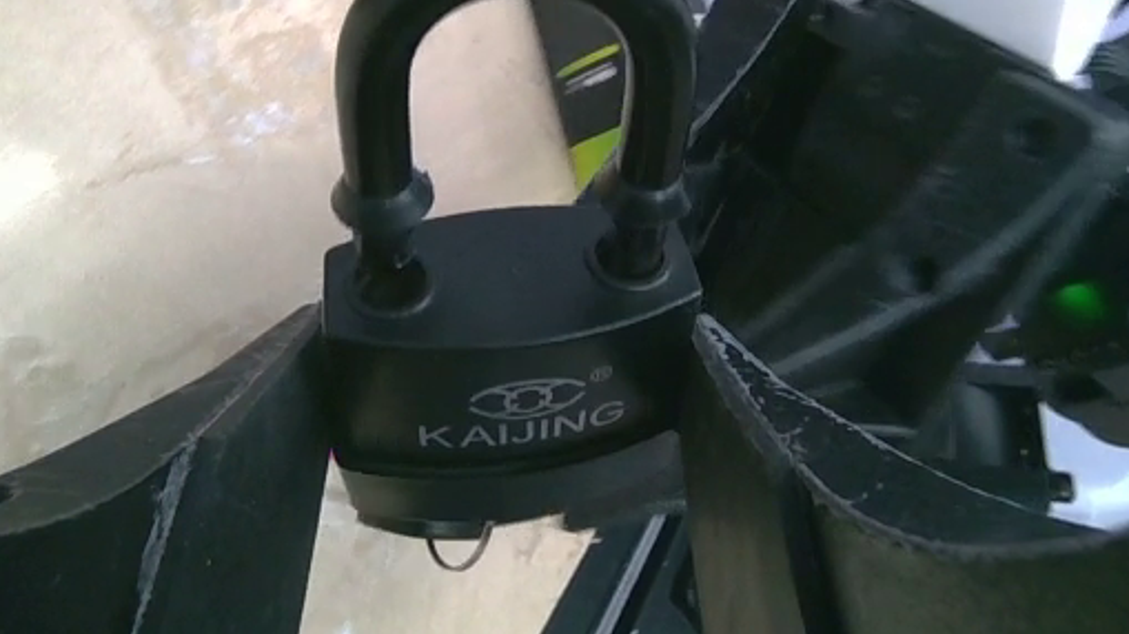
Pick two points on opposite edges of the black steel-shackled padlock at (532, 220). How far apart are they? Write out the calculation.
Real size ≈ 4.3 cm
Edge pixels: (348, 226), (679, 217)
Size in pixels = √((679 − 348)² + (226 − 217)²) = 331 px
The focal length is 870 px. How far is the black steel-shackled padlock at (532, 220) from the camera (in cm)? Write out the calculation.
Distance = focal length × real size / size in pixels = 870 × 4.3 / 331 = 11.3 cm
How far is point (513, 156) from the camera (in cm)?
41.8
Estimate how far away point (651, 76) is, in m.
0.10
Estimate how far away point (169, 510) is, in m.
0.08
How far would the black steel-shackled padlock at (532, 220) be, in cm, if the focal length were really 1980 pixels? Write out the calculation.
Distance = focal length × real size / size in pixels = 1980 × 4.3 / 331 = 25.7 cm
